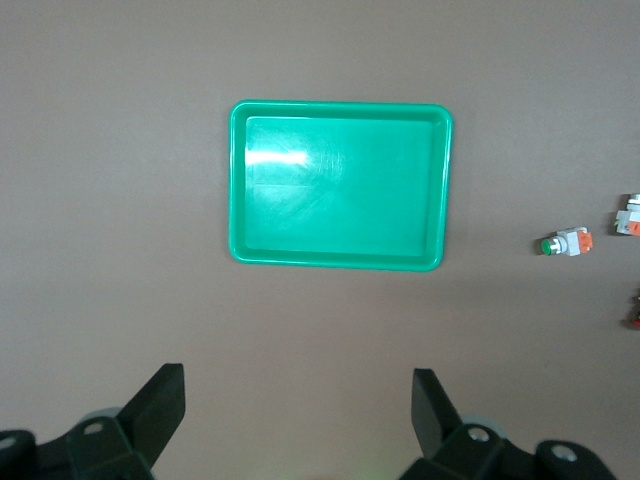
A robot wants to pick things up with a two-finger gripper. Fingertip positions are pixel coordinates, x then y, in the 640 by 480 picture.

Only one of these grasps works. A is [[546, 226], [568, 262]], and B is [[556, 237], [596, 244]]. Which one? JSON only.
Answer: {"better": "A", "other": "finger_hits_object"}

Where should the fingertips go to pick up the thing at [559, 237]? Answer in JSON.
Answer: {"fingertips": [[557, 224], [564, 260]]}

